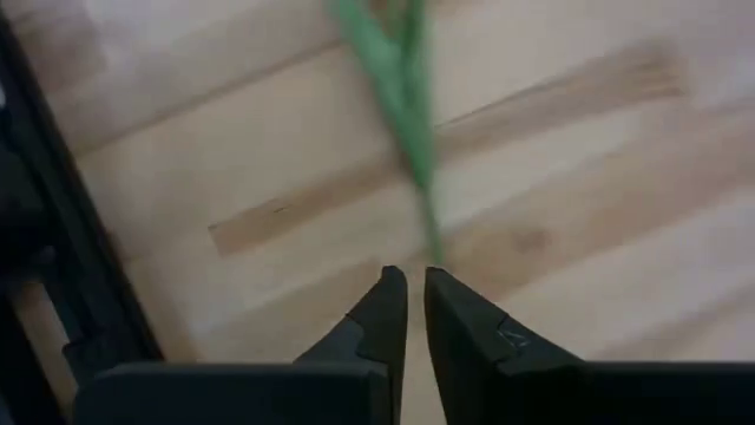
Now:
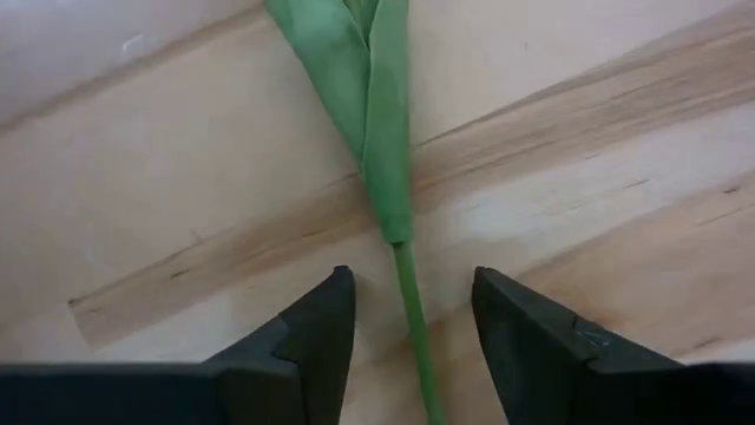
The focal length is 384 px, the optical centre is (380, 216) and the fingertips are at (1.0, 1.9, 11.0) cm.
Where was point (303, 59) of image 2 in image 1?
[374, 78]
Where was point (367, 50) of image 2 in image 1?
[405, 76]
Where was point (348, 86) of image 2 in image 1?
[397, 98]
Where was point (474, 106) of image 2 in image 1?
[470, 104]
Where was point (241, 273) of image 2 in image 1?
[320, 209]
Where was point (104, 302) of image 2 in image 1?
[231, 228]
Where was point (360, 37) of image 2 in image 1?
[401, 68]
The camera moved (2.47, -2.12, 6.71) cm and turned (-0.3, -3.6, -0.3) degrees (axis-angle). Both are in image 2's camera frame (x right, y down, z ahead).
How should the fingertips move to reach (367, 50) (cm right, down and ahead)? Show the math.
Match in image 1: (405, 76)
Lens distortion: small
Without the rotation = (405, 76) rotated by (0.3, 3.6, 0.3) degrees = (430, 73)
Disparity in x = 430 - 367 = 63 px
Pixels from centre = 430 - 380 = 50 px
Depth = (focal length * move right - pixels from centre * move ahead) / disparity = (384 * 2.47 - 50 * 6.71) / 63 = (948.48 - 335.5) / 63 = 612.98 / 63 = 9.7 cm
Right of the camera = (x - centre x) * depth / focal length = (367 - 380) * 9.7 / 384 = -0.3 cm
Down from the camera = (y - centre y) * depth / focal length = (50 - 216) * 9.7 / 384 = -4.2 cm
Offset = (right, down, depth) - fingertips = (-0.3, -4.2, 9.7) - (1.0, 1.9, 11.0) = (-1.3, -6.1, -1.3) cm
Between the fingers? no
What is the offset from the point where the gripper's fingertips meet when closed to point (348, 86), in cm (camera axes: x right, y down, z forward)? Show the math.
Match in image 1: (397, 98)
Lens distortion: small
Without the rotation = (397, 98) rotated by (0.3, 3.6, 0.3) degrees = (422, 95)
Disparity in x = 422 - 348 = 74 px
Pixels from centre = 422 - 380 = 42 px
Depth = (focal length * move right - pixels from centre * move ahead) / disparity = (384 * 2.47 - 42 * 6.71) / 74 = (948.48 - 281.82) / 74 = 666.66 / 74 = 9.0 cm
Right of the camera = (x - centre x) * depth / focal length = (348 - 380) * 9.0 / 384 = -0.8 cm
Down from the camera = (y - centre y) * depth / focal length = (86 - 216) * 9.0 / 384 = -3.0 cm
Offset = (right, down, depth) - fingertips = (-0.8, -3.0, 9.0) - (1.0, 1.9, 11.0) = (-1.8, -4.9, -2.0) cm
Between the fingers? no
